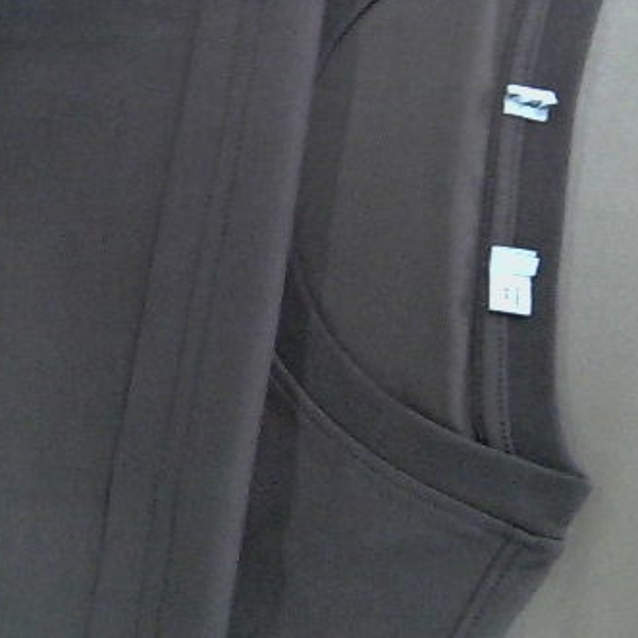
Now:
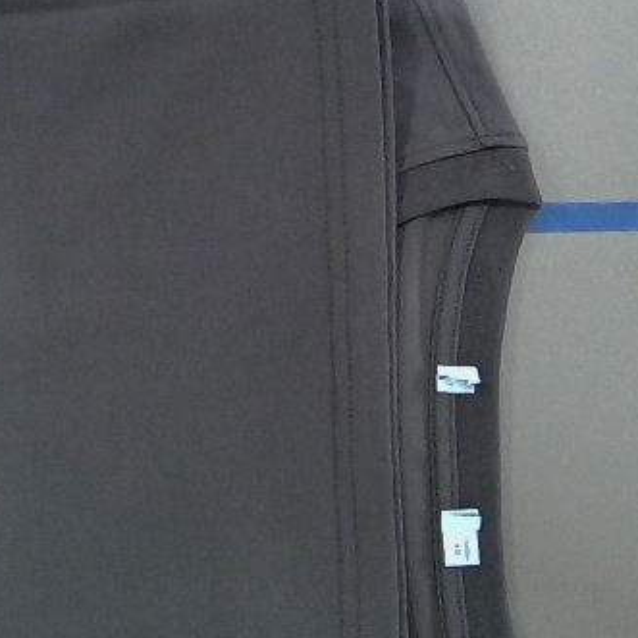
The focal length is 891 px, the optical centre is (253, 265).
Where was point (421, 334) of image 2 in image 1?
[493, 53]
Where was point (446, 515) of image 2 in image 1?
[497, 252]
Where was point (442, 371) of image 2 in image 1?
[512, 89]
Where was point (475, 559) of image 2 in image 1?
[525, 309]
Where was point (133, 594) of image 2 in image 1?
[109, 306]
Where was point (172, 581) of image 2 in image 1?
[159, 295]
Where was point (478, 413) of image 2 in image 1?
[549, 144]
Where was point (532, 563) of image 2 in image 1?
[590, 326]
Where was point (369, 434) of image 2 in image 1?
[421, 151]
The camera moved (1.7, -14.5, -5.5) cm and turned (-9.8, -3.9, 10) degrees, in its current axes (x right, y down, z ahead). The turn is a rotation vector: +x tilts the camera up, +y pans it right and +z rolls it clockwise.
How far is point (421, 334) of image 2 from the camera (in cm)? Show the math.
Match in image 1: (493, 53)
Lens distortion: small
Corrected for the turn = (493, 53) rotated by (9.8, 3.9, -10) degrees = (518, -171)
Shift in y = -171 − 334 = -505 px
Pixels from centre = -171 − 265 = -436 px
Depth = (focal length × move down − pixels from centre × move ahead) / shift = (891 × (-14.5) − (-436) × (-5.5)) / (-505) = (-12919.5 − 2398) / (-505) = -15317.5 / (-505) = 30.3 cm
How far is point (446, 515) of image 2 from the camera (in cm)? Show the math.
Match in image 1: (497, 252)
Lens distortion: small
Corrected for the turn = (497, 252) rotated by (9.8, 3.9, -10) degrees = (550, 47)
Shift in y = 47 − 515 = -468 px
Pixels from centre = 47 − 265 = -218 px
Depth = (focal length × move down − pixels from centre × move ahead) / shift = (891 × (-14.5) − (-218) × (-5.5)) / (-468) = (-12919.5 − 1199) / (-468) = -14118.5 / (-468) = 30.2 cm
